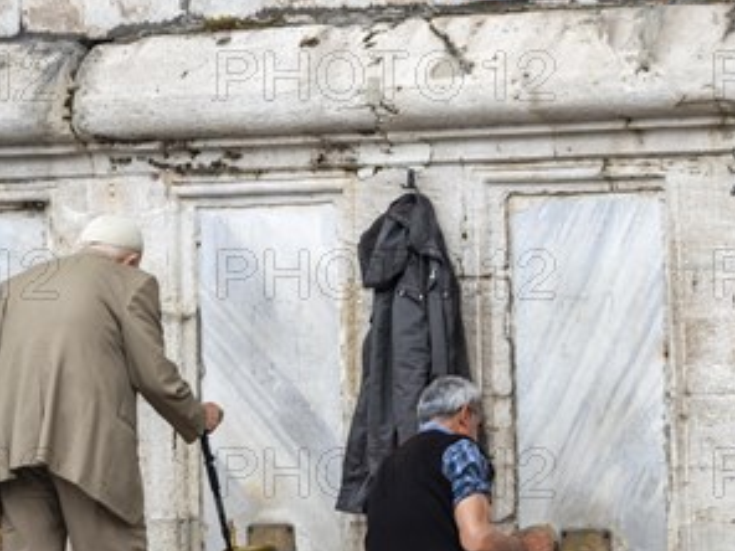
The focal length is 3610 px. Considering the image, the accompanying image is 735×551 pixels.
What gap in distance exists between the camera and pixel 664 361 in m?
12.4

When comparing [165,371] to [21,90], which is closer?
[165,371]

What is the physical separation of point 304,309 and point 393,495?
1348 millimetres

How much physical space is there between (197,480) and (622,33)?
89.2 inches

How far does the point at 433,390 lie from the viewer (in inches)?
467

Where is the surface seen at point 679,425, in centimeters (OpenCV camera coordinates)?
(107, 51, 1233)

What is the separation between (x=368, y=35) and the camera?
1276 cm

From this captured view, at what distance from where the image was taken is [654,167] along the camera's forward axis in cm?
1239

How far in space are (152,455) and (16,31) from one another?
5.50ft

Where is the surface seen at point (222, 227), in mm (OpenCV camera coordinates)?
(-524, -175, 13054)

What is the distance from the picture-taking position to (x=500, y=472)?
12.6 meters

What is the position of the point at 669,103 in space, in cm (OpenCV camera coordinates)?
(102, -58, 1221)

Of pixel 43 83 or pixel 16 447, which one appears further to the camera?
pixel 43 83

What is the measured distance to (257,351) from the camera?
13.0 metres

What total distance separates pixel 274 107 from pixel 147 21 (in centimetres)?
71

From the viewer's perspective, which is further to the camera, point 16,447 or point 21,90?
point 21,90

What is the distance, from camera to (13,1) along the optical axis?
13.4 m

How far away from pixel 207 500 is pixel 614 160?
196 centimetres

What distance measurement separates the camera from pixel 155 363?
36.7 feet

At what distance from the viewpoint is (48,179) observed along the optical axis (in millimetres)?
13340

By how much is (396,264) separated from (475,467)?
1062 mm
